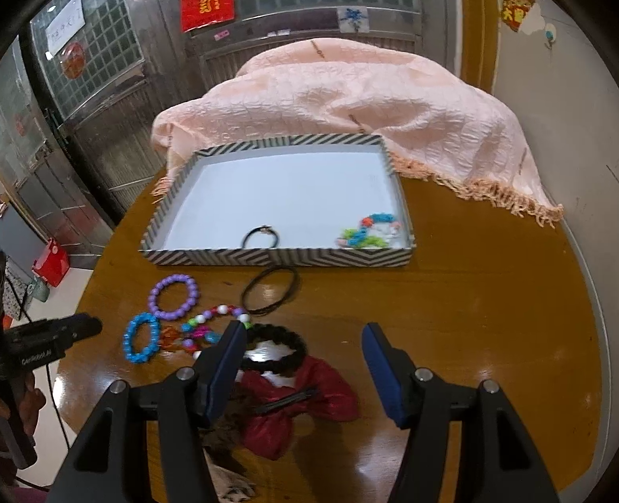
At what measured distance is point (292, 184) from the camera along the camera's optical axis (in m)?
0.348

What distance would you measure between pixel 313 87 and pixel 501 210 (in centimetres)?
37.8

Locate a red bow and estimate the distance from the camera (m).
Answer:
(300, 405), 0.169 m

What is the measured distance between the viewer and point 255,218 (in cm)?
31.5

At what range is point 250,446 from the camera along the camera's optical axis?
0.150 m

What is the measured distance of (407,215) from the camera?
0.817 feet

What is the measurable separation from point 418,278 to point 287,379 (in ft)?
0.555

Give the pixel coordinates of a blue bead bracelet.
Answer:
[141,337]

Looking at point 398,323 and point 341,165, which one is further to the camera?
point 341,165

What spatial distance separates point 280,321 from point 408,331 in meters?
0.126

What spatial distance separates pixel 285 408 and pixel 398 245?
0.203m

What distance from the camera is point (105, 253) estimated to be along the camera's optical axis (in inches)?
12.90

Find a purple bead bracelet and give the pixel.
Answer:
(174, 297)

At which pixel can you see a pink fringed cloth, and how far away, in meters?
(352, 98), 0.358 meters

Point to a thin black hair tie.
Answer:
(270,289)

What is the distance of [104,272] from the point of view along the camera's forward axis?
0.302 metres

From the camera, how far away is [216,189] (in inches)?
14.36

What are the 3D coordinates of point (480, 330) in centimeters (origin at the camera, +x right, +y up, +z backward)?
(18.0, -8.0, -19.8)

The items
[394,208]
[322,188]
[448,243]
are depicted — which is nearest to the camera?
[448,243]

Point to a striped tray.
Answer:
(272, 257)

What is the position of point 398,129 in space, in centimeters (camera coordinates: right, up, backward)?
(14.7, 20.2, -34.6)

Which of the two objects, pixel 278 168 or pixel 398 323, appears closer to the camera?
pixel 398 323

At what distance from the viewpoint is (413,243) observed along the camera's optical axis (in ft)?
0.749
